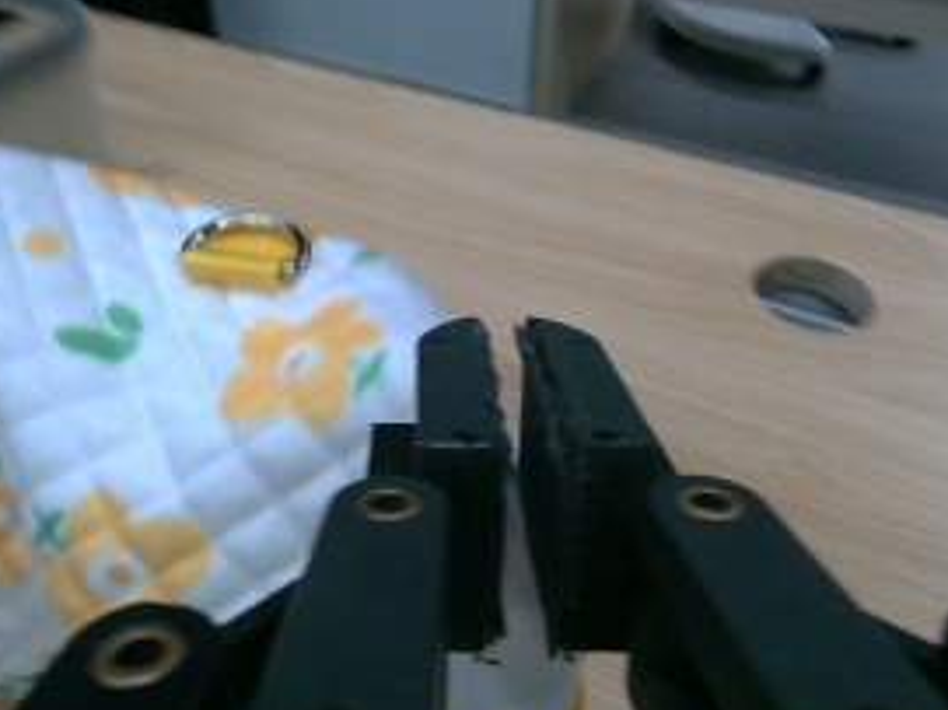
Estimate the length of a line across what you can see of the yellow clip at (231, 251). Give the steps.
Physical size: about 2.3 cm
Endpoints: (183, 251), (309, 251)
Apparent size = 309 - 183 = 126 px
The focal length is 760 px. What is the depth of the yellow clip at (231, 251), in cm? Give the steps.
Depth = focal length * physical size / apparent size = 760 * 2.3 / 126 = 13.9 cm
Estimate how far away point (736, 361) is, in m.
0.293
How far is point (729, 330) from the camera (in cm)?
30.6
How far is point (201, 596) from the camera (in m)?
0.093
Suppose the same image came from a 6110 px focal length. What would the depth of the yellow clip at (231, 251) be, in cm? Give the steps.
Depth = focal length * physical size / apparent size = 6110 * 2.3 / 126 = 111.5 cm
